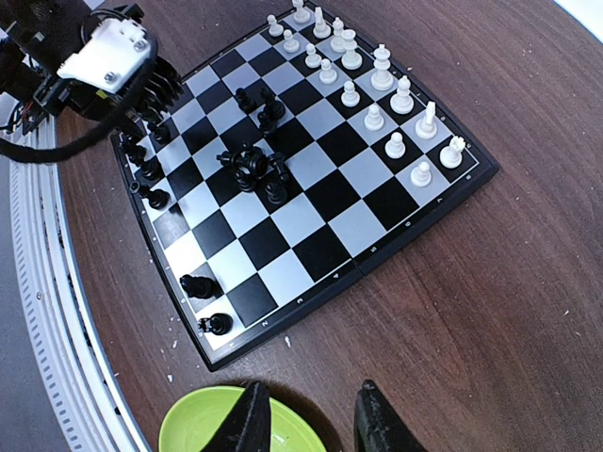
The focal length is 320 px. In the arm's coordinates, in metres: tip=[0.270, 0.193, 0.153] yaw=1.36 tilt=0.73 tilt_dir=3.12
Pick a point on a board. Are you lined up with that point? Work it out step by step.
Board: pixel (279, 261)
Going straight down, the gripper lands at: (342, 351)
Offset right in the image ≈ -0.043 m
Offset up in the image ≈ 0.069 m
Image right, in the arm's axes = (cos(yaw), sin(yaw)) = (cos(1.36), sin(1.36)) = (0.209, 0.978)
Image up, in the arm's axes = (-sin(yaw), cos(yaw)) = (-0.978, 0.209)
Move = offset right * image right + offset up * image up = -0.043 * (0.209, 0.978) + 0.069 * (-0.978, 0.209) = (-0.076, -0.028) m
Target = tip + move = (0.270, 0.193) + (-0.076, -0.028) = (0.194, 0.165) m
Length of the move = sqrt((-0.076)^2 + (-0.028)^2) = 0.081 m
Lined up (within 0.02 m)? 0.081 >= 0.02, so no
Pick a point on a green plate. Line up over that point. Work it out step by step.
Green plate: pixel (193, 419)
Going straight down, the gripper lands at: (342, 351)
Offset right in the image ≈ -0.123 m
Offset up in the image ≈ -0.064 m
Image right, in the arm's axes = (cos(yaw), sin(yaw)) = (cos(1.36), sin(1.36)) = (0.209, 0.978)
Image up, in the arm's axes = (-sin(yaw), cos(yaw)) = (-0.978, 0.209)
Move = offset right * image right + offset up * image up = -0.123 * (0.209, 0.978) + (-0.064) * (-0.978, 0.209) = (0.037, -0.134) m
Target = tip + move = (0.270, 0.193) + (0.037, -0.134) = (0.307, 0.059) m
Length of the move = sqrt(0.037^2 + (-0.134)^2) = 0.139 m
Lined up before moving (within 0.02 m)? 0.139 >= 0.02, so no
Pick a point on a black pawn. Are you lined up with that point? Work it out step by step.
Black pawn: pixel (157, 198)
Going straight down, the gripper lands at: (342, 351)
Offset right in the image ≈ -0.155 m
Offset up in the image ≈ 0.126 m
Image right, in the arm's axes = (cos(yaw), sin(yaw)) = (cos(1.36), sin(1.36)) = (0.209, 0.978)
Image up, in the arm's axes = (-sin(yaw), cos(yaw)) = (-0.978, 0.209)
Move = offset right * image right + offset up * image up = -0.155 * (0.209, 0.978) + 0.126 * (-0.978, 0.209) = (-0.156, -0.125) m
Target = tip + move = (0.270, 0.193) + (-0.156, -0.125) = (0.114, 0.068) m
Length of the move = sqrt((-0.156)^2 + (-0.125)^2) = 0.200 m
Lined up (within 0.02 m)? 0.200 >= 0.02, so no
